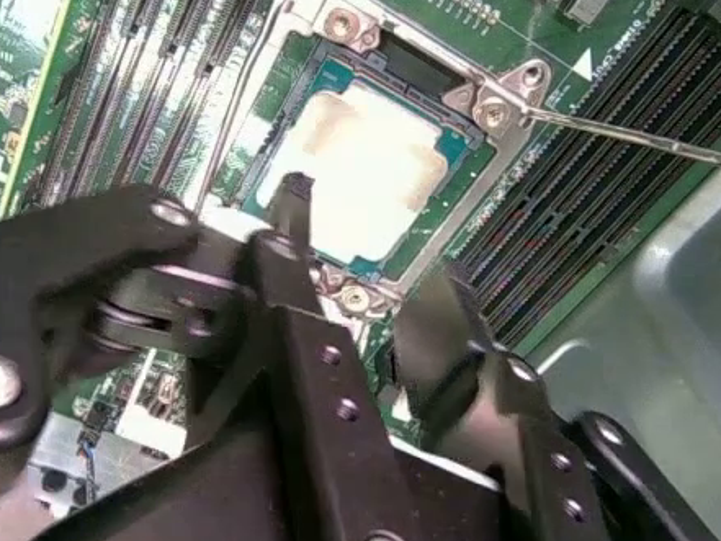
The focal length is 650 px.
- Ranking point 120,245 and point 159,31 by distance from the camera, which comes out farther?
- point 159,31
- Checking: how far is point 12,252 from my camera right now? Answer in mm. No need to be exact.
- 78 mm
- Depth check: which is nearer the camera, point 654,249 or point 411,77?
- point 411,77
